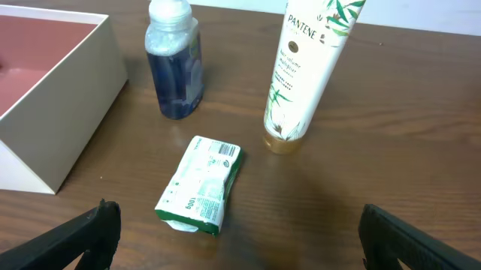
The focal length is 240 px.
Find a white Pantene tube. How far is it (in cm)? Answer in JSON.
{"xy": [319, 19], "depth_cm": 16.5}
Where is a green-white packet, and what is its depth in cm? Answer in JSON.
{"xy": [191, 205], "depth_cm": 19.7}
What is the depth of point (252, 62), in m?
0.400
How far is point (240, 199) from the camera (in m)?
0.237
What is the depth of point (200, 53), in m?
0.283
